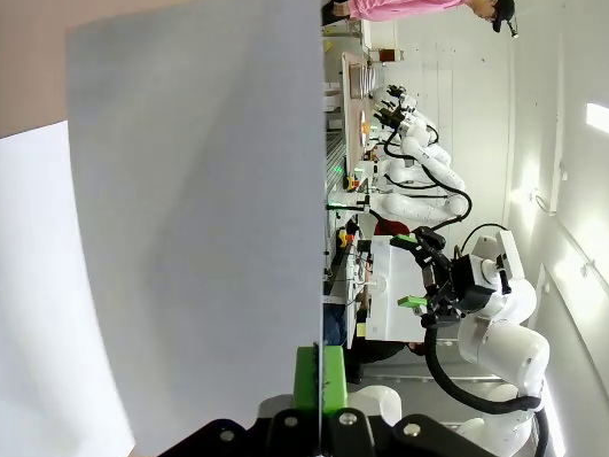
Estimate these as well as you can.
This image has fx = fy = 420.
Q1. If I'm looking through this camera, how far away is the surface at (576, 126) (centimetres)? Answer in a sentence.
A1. The estimated depth of the surface at (576, 126) from the camera is 296.6 cm.

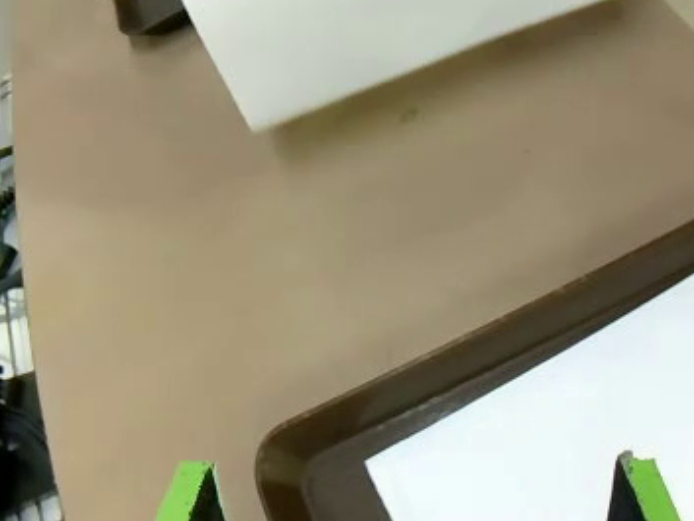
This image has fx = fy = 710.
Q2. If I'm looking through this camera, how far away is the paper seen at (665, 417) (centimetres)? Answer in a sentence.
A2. The estimated depth of the paper seen at (665, 417) from the camera is 38.3 cm.

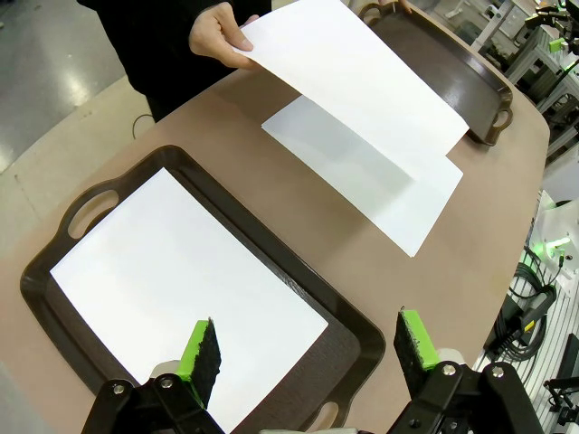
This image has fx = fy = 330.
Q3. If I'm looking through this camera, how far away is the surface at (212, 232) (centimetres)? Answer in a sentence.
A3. The estimated depth of the surface at (212, 232) from the camera is 39.8 cm.

